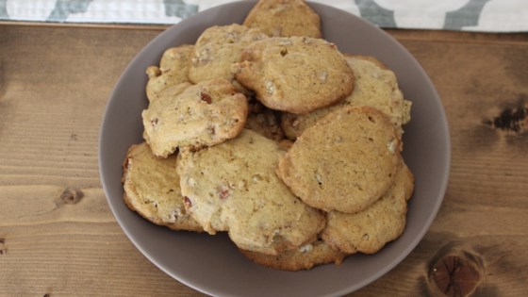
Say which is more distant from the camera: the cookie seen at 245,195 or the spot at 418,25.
spot at 418,25

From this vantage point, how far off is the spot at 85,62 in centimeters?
59.5

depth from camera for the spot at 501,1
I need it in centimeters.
60.9

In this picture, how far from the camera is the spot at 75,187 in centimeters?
55.4

